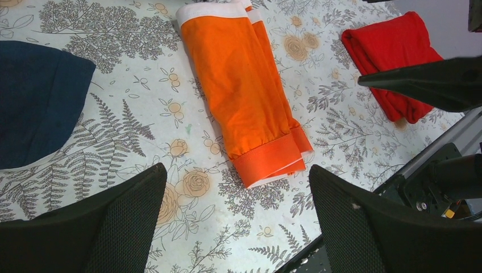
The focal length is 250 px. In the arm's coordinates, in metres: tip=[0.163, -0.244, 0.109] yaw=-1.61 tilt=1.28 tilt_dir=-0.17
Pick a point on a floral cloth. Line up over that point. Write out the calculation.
Floral cloth: pixel (228, 224)
Going straight down, the gripper lands at: (196, 194)
Error right in the image ≈ 0.034 m
Error up in the image ≈ -0.028 m
Image right, in the arm's axes = (cos(yaw), sin(yaw)) = (cos(-1.61), sin(-1.61)) = (-0.039, -0.999)
Image up, in the arm's axes = (-sin(yaw), cos(yaw)) = (0.999, -0.039)
Move = error right × image right + error up × image up = 0.034 × (-0.039, -0.999) + (-0.028) × (0.999, -0.039) = (-0.029, -0.033) m
Target = tip + move = (0.163, -0.244) + (-0.029, -0.033) = (0.134, -0.277) m
Length of the move = √((-0.029)² + (-0.033)²) = 0.044 m
Lined up before the move (within 0.02 m)? 0.044 ≥ 0.02, so no
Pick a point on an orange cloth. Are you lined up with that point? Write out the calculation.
Orange cloth: pixel (263, 133)
Going straight down, the gripper lands at: (196, 194)
Error right in the image ≈ 0.059 m
Error up in the image ≈ 0.061 m
Image right, in the arm's axes = (cos(yaw), sin(yaw)) = (cos(-1.61), sin(-1.61)) = (-0.039, -0.999)
Image up, in the arm's axes = (-sin(yaw), cos(yaw)) = (0.999, -0.039)
Move = error right × image right + error up × image up = 0.059 × (-0.039, -0.999) + 0.061 × (0.999, -0.039) = (0.059, -0.061) m
Target = tip + move = (0.163, -0.244) + (0.059, -0.061) = (0.222, -0.305) m
Length of the move = √(0.059² + (-0.061)²) = 0.085 m
Lined up (within 0.02 m)? 0.085 ≥ 0.02, so no
